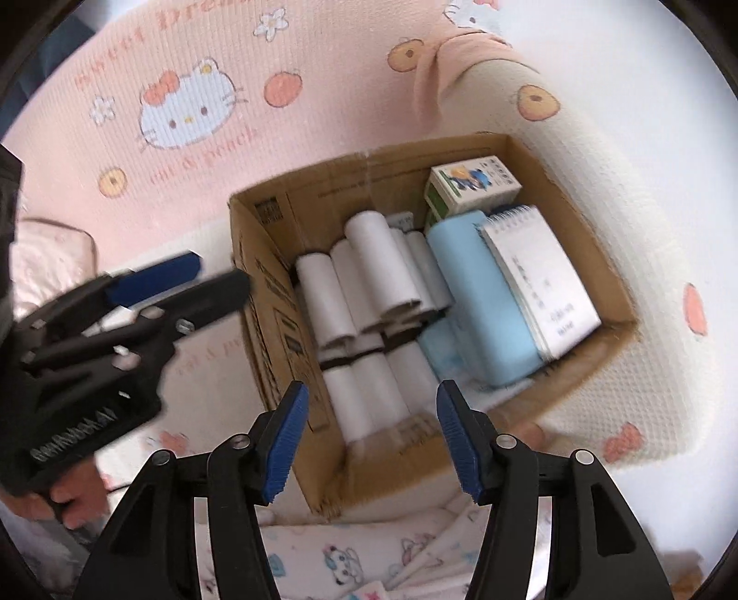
Q1. When you look at this photo, can you tell me which of the two, the spot at pixel (305,249) or the spot at pixel (540,231), is positioned farther away from the camera that took it?
A1. the spot at pixel (305,249)

Q2. At what distance from the camera does the spot at pixel (402,183) appear?
A2. 0.270 m

Q3. what is distance of the spot at pixel (388,526) to the camera
A3. 0.258 m

Q4. The spot at pixel (237,134) — depth?
A4. 0.376 m

Q5. Find the depth of the spot at pixel (485,466).
A5. 0.067 m

